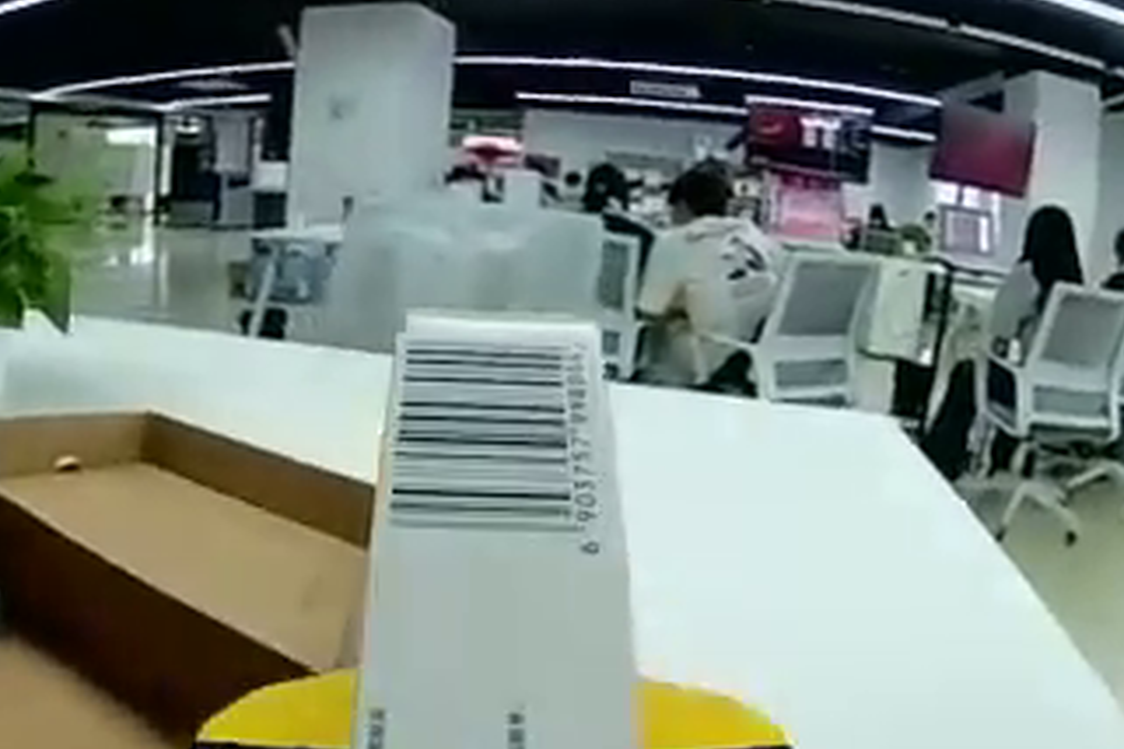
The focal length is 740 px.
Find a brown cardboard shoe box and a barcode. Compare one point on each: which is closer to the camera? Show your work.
Brown cardboard shoe box: pixel (176, 568), depth ≈ 34.4 cm
Barcode: pixel (481, 428), depth ≈ 8.9 cm
Compare the depths: 8.9 < 34.4
Answer: barcode
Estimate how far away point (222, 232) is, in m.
5.435
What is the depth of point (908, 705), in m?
0.359
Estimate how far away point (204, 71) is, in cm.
510.0
